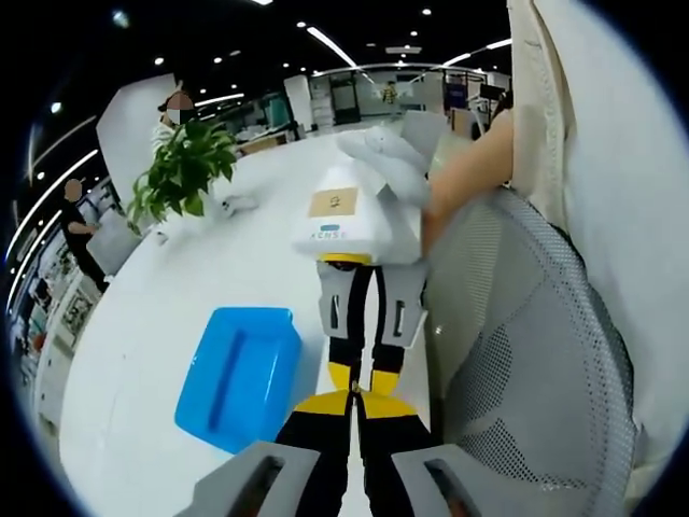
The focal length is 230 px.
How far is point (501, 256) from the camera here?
0.722ft

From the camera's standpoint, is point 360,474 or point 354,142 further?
point 360,474

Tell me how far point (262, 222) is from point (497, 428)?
1.961 ft

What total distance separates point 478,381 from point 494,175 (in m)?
0.226

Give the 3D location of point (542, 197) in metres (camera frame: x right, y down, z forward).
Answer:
(0.168, -0.076, 0.146)

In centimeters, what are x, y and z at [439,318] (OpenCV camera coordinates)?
(11.2, 5.1, 29.2)

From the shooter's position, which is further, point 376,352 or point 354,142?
point 376,352

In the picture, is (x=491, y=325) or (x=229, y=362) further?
(x=229, y=362)

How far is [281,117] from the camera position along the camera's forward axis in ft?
4.391

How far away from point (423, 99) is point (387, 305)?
17.690 ft

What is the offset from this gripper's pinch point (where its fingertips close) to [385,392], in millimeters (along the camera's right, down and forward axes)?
(19, 29, 47)

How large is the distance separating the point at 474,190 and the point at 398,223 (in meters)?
0.147

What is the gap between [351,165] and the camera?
10.7cm

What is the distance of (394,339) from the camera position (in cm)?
16.0

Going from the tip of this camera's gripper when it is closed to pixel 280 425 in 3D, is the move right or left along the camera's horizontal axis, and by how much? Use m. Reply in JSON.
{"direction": "left", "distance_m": 0.085}

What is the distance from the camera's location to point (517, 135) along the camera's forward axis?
5.77 inches

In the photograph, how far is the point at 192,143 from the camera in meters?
0.395

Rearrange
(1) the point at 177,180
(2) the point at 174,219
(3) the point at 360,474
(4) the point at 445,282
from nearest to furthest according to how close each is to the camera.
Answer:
(3) the point at 360,474 → (4) the point at 445,282 → (1) the point at 177,180 → (2) the point at 174,219

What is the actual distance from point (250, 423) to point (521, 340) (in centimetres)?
30.4

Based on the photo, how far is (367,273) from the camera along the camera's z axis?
0.582 ft

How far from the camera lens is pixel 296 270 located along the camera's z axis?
37.2 centimetres

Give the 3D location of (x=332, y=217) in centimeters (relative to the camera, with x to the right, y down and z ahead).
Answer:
(-1.2, -3.0, 10.3)

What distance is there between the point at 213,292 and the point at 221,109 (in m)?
5.488

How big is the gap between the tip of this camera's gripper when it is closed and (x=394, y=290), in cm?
7.1

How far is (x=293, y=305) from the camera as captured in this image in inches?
12.61

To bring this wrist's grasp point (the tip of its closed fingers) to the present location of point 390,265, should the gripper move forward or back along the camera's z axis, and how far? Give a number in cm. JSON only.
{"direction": "forward", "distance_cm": 4.2}

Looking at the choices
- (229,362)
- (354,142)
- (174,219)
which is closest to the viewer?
(354,142)
